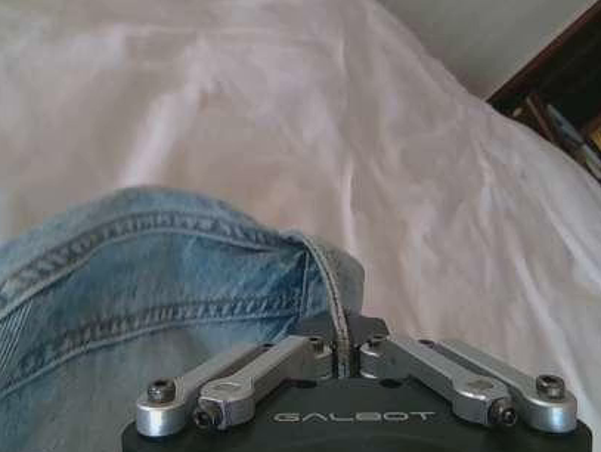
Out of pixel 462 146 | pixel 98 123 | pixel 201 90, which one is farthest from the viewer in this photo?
pixel 462 146

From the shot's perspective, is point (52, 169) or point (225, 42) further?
point (225, 42)

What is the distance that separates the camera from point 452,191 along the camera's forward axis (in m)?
0.858

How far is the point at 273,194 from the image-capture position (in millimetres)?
513

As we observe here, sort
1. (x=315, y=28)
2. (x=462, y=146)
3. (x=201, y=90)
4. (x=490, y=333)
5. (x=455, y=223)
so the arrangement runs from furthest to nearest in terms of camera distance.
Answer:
(x=462, y=146) > (x=315, y=28) > (x=455, y=223) > (x=490, y=333) > (x=201, y=90)

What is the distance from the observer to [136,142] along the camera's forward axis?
0.434m

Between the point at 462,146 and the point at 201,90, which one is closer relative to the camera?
the point at 201,90

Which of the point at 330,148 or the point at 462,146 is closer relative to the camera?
the point at 330,148

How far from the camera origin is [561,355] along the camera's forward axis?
0.734 metres

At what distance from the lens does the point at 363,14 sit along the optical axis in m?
1.189

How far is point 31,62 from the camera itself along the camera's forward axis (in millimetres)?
409

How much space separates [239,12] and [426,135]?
0.374m

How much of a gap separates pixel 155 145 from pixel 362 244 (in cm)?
22.2

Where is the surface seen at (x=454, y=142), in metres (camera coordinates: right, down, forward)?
(0.280, -0.153, 1.053)

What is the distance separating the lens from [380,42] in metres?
1.125

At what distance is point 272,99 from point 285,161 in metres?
0.098

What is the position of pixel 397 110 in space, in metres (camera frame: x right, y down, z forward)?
(0.155, -0.185, 0.917)

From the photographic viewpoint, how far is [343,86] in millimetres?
780

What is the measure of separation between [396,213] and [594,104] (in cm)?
324.3

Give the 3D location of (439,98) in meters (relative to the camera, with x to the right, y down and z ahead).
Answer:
(0.286, -0.264, 1.187)

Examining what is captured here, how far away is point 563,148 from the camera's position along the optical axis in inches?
82.94

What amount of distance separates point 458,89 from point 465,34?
7.575 feet

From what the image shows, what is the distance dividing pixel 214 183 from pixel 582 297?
707mm
